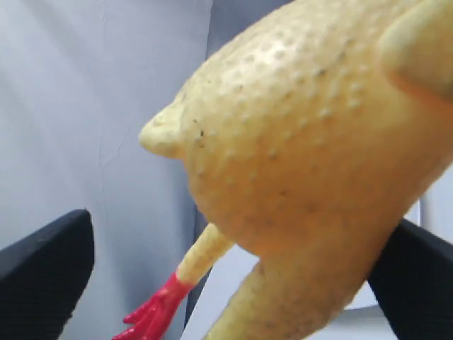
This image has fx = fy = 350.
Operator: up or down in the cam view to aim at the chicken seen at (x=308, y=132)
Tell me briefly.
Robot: Up, toward the chicken seen at (x=308, y=132).
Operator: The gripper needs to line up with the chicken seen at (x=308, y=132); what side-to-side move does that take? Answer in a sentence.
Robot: That's 16 millimeters right.
